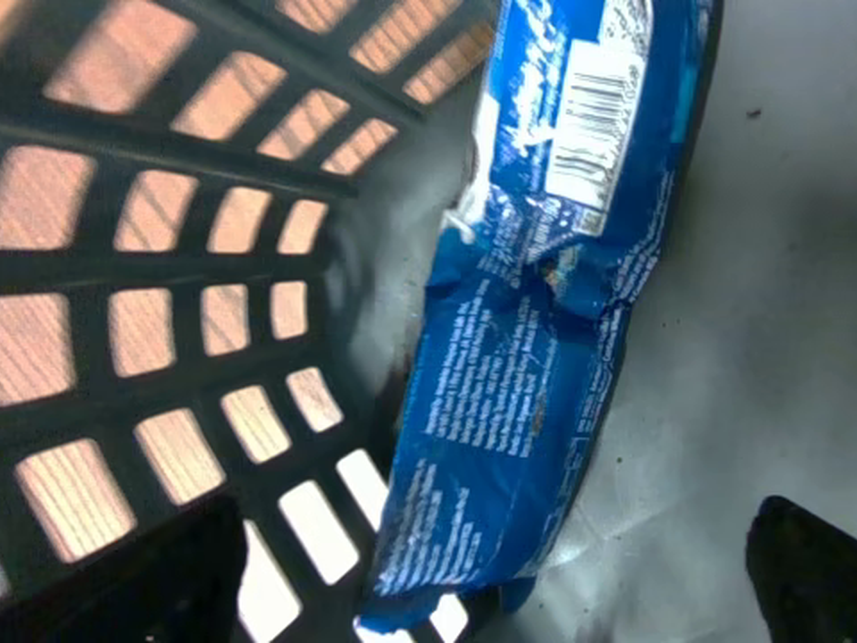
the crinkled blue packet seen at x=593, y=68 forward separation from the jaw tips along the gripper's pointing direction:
0.07m
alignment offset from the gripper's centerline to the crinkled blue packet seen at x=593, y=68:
0.02m right and 0.07m up
